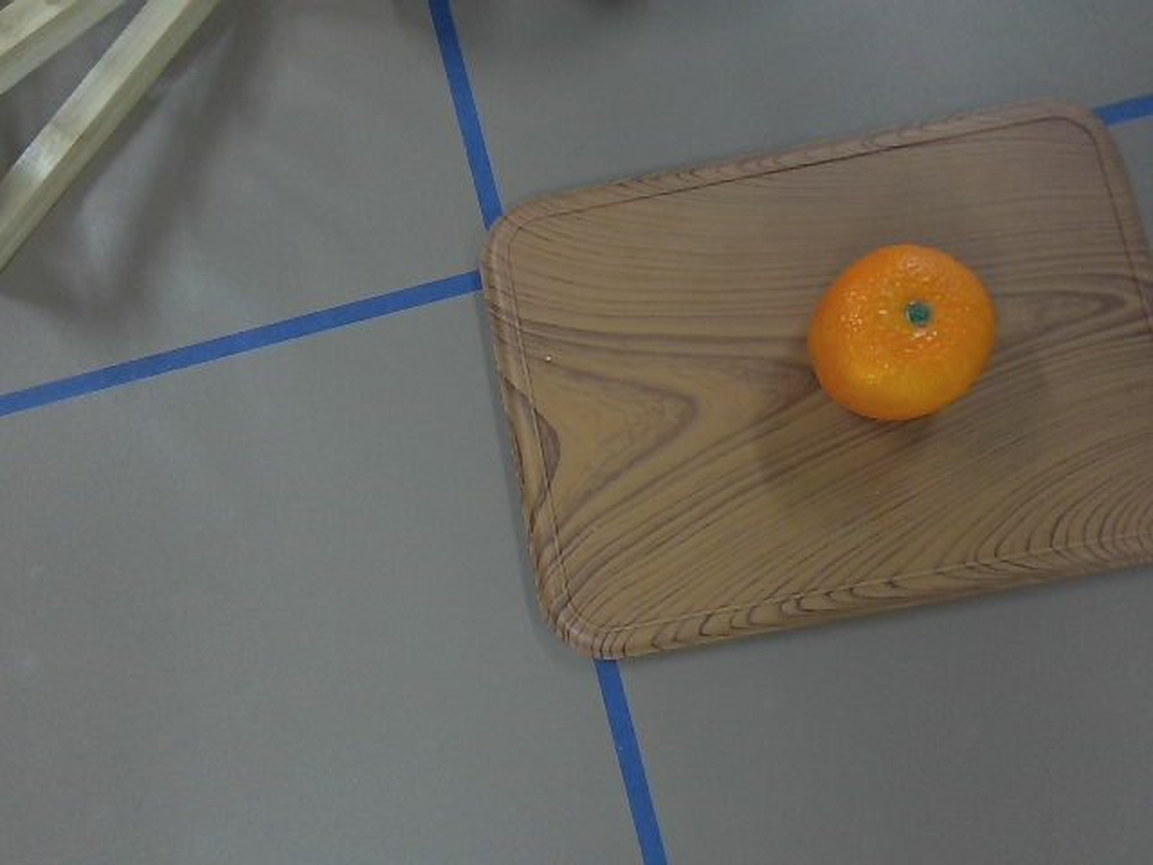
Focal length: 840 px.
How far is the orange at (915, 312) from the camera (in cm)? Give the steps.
Actual size ≈ 7.1 cm
Opposite edges: (851, 409), (952, 258)
Size in the image = √((952 - 851)² + (409 - 258)²) = 182 px
Distance = focal length × actual size / size in the image = 840 × 7.1 / 182 = 32.8 cm
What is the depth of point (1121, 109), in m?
0.40
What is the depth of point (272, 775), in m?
0.38
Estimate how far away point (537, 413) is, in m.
0.38
